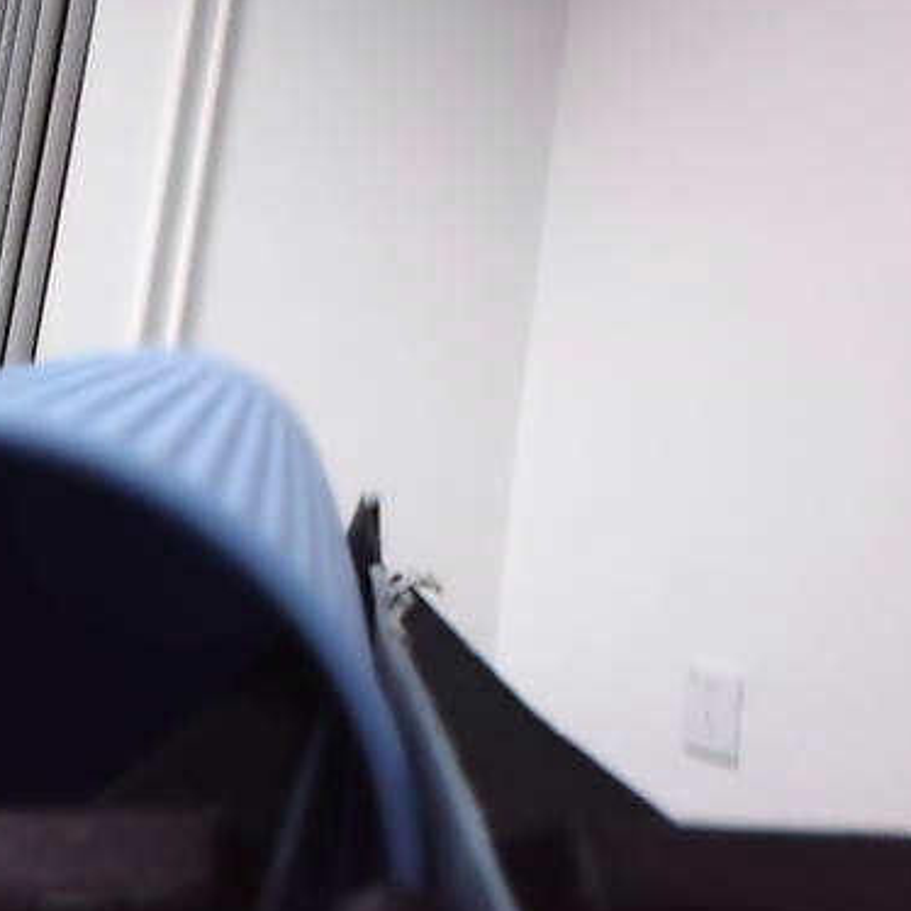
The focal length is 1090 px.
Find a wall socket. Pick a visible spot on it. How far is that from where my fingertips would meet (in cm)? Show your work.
Where the fingertips would meet: pixel (386, 659), depth: about 12.3 cm
Wall socket: pixel (712, 714), depth: about 127.9 cm
Ahead = object depth - fingertip depth = 127.9 - 12.3 = 115.6 cm
Right of the fingertips: about 38.7 cm
Down from the fingertips: about 34.1 cm
Total distance = sqrt(ahead^2 + right^2 + down^2) = sqrt(115.6^2 + 38.7^2 + 34.1^2) = 126.6 cm
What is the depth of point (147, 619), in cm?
19.6
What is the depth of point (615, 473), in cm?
148.4
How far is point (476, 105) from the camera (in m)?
1.723
